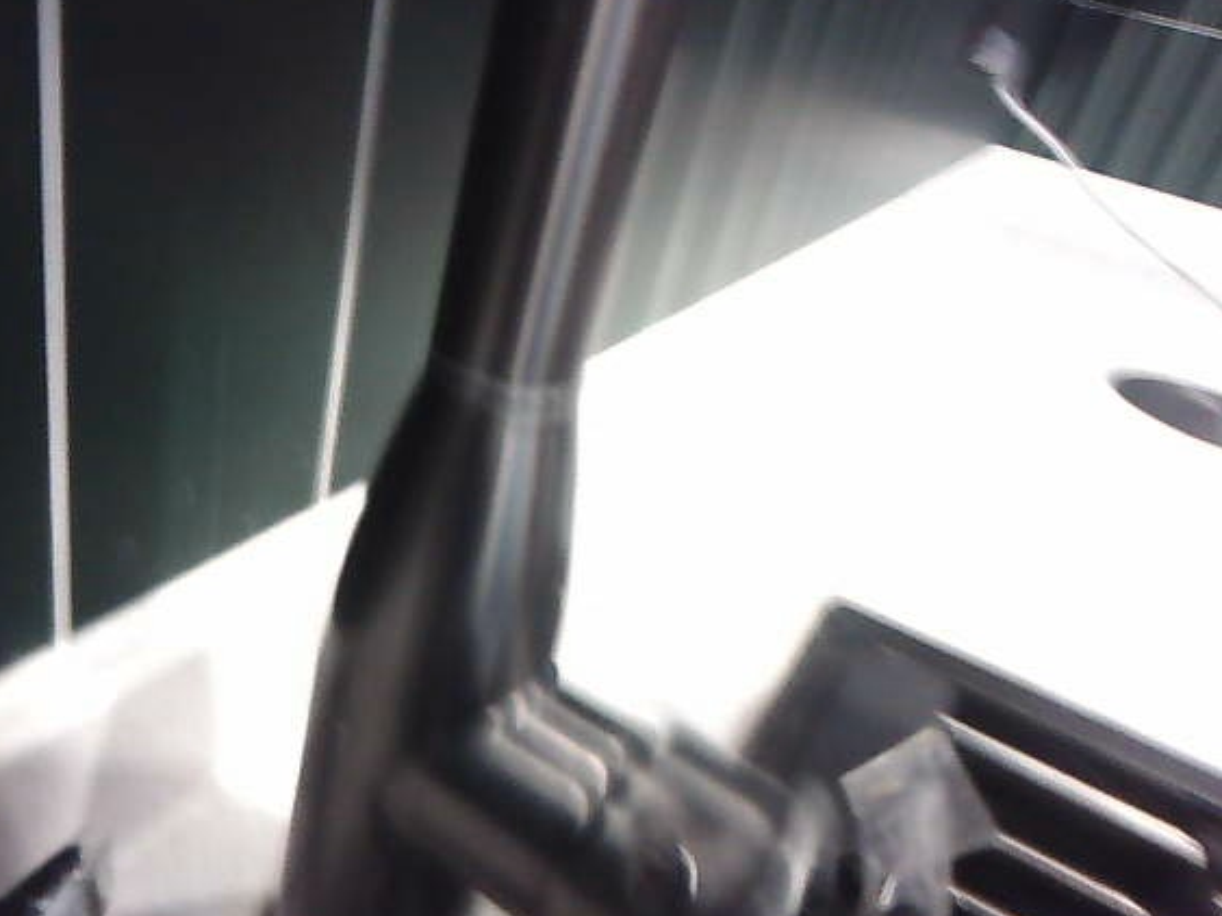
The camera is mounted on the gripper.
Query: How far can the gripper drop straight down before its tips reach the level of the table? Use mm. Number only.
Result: 121
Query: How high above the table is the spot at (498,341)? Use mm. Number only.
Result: 152
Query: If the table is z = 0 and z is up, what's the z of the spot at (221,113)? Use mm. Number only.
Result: 159
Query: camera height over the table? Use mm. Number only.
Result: 201
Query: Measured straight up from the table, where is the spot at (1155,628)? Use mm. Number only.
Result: 0
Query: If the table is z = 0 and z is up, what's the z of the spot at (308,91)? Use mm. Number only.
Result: 162
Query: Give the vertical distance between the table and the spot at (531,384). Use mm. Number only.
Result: 146
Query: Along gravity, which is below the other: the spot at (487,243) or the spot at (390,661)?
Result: spot at (390,661)
